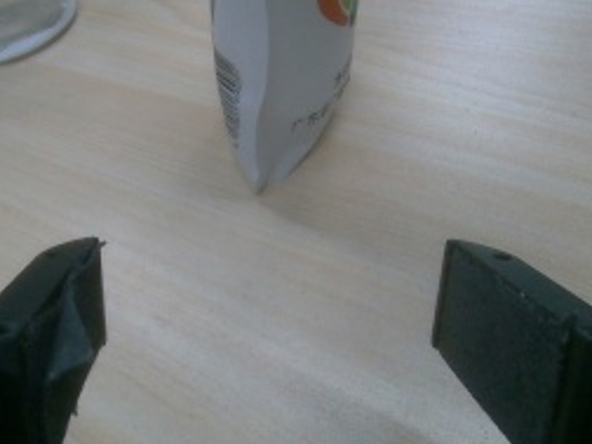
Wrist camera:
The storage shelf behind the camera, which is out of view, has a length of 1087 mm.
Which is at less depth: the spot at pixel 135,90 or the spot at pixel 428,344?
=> The spot at pixel 428,344.
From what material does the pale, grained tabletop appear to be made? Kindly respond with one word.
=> Wood
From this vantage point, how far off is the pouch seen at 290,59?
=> About 6.2 inches.
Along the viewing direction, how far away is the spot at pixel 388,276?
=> About 6.6 inches.
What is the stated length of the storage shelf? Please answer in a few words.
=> 1087 mm
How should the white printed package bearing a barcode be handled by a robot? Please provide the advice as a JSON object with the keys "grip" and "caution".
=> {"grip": "Hold it gently by its opposite sides", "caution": "Avoid squeezing it hard, as it may crumple or leak"}
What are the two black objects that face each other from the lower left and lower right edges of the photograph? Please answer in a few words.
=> The gripper's jaws
